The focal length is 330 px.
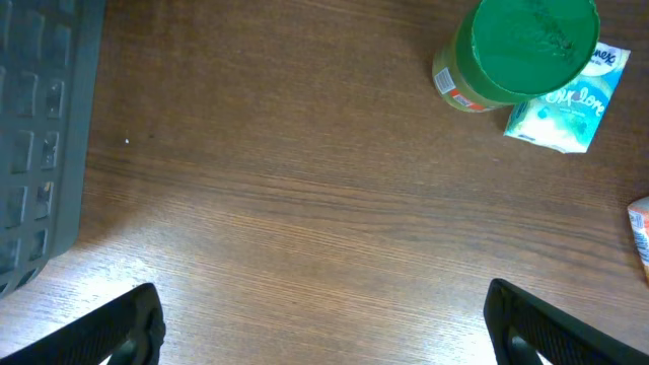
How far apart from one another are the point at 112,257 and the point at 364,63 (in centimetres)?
28.0

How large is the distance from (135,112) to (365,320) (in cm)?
26.9

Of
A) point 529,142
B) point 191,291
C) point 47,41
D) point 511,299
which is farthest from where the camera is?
point 191,291

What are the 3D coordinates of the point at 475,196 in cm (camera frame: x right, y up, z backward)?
(12.3, -1.0, -27.0)

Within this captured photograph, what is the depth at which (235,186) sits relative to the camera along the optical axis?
282 mm

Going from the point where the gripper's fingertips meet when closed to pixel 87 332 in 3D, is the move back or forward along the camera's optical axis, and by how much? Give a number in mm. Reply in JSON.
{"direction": "back", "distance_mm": 27}

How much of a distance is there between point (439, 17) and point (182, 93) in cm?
21.9

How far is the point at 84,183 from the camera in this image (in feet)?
0.950

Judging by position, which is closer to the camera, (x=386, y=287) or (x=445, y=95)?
(x=445, y=95)

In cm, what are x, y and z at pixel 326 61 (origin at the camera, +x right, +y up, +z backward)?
(0.0, 9.9, -26.7)

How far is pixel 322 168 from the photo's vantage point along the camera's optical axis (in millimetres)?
276

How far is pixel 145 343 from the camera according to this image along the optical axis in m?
0.088

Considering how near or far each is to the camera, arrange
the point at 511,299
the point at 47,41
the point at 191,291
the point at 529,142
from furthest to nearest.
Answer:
the point at 191,291 → the point at 529,142 → the point at 47,41 → the point at 511,299

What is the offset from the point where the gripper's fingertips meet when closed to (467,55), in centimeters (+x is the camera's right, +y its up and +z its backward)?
(8.1, 10.6, -8.8)

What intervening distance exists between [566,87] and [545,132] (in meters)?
0.034

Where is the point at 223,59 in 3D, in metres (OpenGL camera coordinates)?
(-0.085, 0.103, -0.272)

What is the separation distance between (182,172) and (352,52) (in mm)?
176

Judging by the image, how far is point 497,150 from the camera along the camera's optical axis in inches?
10.43

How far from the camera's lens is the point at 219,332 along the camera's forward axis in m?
0.296

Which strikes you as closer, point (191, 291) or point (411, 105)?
point (411, 105)

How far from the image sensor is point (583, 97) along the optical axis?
0.229 metres

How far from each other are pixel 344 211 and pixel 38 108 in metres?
0.227

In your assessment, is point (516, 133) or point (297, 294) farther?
point (297, 294)

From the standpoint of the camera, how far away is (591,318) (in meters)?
0.272

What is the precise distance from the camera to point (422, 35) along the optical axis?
0.260m

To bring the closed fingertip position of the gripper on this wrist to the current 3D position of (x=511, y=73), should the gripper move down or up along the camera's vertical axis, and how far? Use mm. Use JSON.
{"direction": "up", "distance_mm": 94}

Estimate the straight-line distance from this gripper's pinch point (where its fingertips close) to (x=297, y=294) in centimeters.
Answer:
20.4
